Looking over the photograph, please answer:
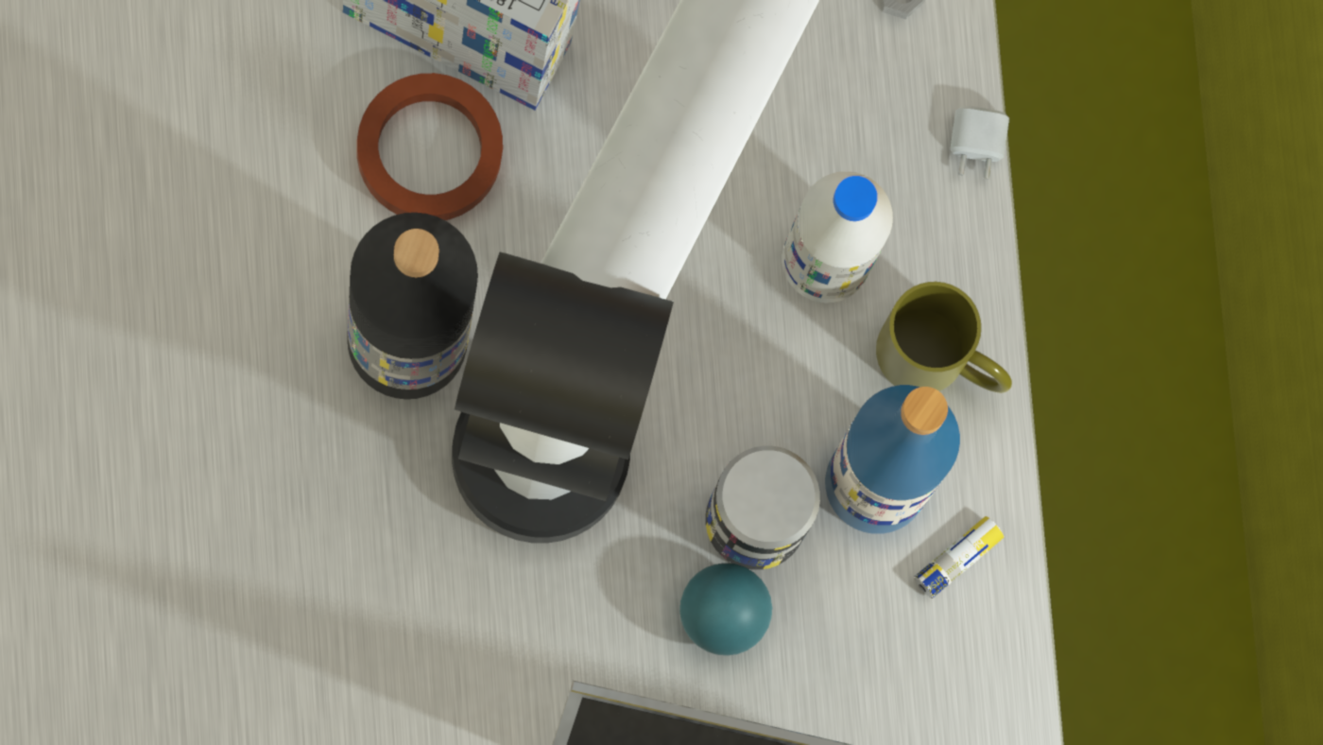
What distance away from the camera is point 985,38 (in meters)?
3.79

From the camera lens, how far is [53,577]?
3.67 m

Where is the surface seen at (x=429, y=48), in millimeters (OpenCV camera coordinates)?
(-171, -238, 3736)

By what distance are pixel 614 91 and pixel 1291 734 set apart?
1.11 meters

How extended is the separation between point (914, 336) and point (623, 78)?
288mm

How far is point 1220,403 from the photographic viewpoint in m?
4.72

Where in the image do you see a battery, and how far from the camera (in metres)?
(958, 557), 3.695 metres

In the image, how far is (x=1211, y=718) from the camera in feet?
15.29

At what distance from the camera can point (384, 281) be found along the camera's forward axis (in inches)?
135.87

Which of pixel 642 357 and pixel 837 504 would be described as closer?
pixel 642 357

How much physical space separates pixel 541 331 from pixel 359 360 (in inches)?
28.46

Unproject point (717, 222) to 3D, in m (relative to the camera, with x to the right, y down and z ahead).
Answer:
(0.042, -0.111, 3.751)

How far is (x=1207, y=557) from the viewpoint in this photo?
468.8cm

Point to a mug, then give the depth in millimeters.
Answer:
(936,340), 3742 millimeters

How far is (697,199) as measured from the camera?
3.04m

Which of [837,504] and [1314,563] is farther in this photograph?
[1314,563]

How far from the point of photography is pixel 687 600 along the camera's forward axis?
3.65m

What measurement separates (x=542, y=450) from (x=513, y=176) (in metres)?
0.44

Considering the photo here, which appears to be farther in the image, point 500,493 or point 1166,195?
point 1166,195
